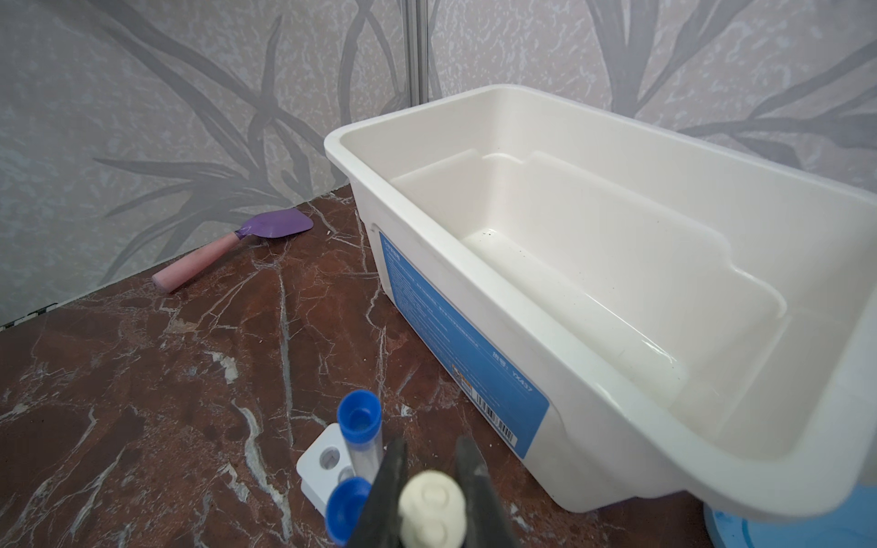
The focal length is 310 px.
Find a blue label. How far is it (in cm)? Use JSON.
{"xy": [513, 404], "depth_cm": 19.9}
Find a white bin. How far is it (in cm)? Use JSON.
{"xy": [631, 278], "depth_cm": 30.7}
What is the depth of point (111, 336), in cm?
34.2
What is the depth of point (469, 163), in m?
0.369
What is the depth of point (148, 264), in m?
0.487
